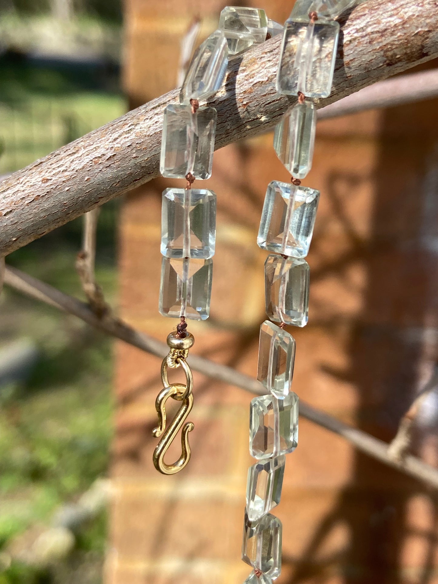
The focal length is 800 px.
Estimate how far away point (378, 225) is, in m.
0.247
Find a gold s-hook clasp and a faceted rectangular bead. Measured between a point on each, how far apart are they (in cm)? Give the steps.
Gold s-hook clasp: pixel (182, 412), depth ≈ 16.1 cm
Faceted rectangular bead: pixel (308, 58), depth ≈ 13.6 cm
Gap in the image plane ≈ 6.8 cm
Depth gap = 16.1 - 13.6 = 2.5 cm
Total distance = √(gap in the image plane² + depth gap²) = √(6.8² + 2.5²) = 7.2 cm
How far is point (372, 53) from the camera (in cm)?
13.5
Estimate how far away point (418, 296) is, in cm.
25.3
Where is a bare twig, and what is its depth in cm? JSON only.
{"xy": [88, 264], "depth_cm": 19.3}
